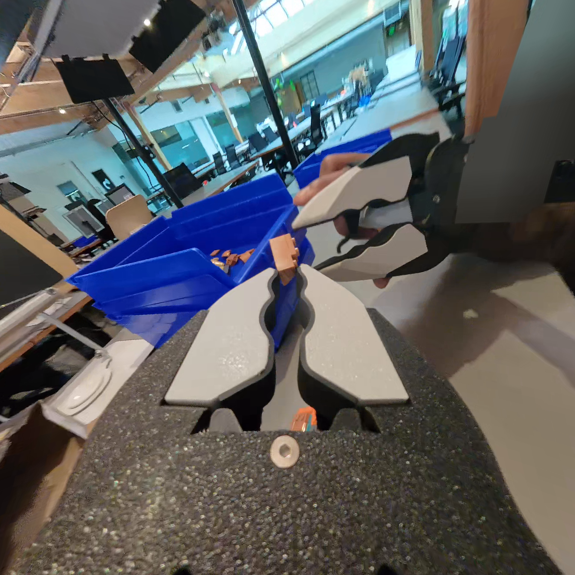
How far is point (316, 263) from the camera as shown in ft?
1.53

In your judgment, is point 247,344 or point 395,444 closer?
point 395,444

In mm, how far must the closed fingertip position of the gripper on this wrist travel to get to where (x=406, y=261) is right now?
93

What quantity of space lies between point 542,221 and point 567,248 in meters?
0.05

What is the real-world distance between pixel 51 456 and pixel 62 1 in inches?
28.11

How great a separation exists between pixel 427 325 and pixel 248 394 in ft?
0.87

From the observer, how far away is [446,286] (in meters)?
0.30

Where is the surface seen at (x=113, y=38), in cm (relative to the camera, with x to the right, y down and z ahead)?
(-39.6, -56.7, 54.9)

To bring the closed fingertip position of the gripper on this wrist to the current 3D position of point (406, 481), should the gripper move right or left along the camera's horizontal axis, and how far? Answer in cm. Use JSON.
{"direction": "right", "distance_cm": 2.3}

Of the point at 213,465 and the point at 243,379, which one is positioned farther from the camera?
the point at 243,379

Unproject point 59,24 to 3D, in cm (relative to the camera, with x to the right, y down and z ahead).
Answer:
(-41.3, -47.7, 43.7)

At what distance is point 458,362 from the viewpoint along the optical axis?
0.23m

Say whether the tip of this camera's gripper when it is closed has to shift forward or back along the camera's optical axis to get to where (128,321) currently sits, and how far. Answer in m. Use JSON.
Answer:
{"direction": "forward", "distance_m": 0.237}

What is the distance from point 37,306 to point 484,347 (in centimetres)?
62.4

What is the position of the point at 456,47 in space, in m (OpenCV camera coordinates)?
(2.161, -3.065, 3.084)

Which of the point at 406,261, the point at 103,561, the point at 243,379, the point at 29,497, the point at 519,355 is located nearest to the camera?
the point at 103,561

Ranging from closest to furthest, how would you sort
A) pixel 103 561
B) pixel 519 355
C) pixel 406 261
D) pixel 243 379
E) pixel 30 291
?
pixel 103 561
pixel 243 379
pixel 406 261
pixel 519 355
pixel 30 291

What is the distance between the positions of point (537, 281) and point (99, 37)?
0.90 metres

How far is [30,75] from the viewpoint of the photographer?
3994 millimetres

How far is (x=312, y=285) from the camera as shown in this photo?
10.9 cm

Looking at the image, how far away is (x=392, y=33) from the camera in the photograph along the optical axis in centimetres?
487.1

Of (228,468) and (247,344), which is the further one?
(247,344)

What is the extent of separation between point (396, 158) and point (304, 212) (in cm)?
7.4

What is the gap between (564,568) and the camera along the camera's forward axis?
13.0 cm

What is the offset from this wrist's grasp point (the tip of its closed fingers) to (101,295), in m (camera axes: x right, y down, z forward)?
(-0.269, 0.021, 0.206)

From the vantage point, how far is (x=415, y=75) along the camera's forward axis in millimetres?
4158

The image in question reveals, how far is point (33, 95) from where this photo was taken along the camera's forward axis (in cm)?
472.3
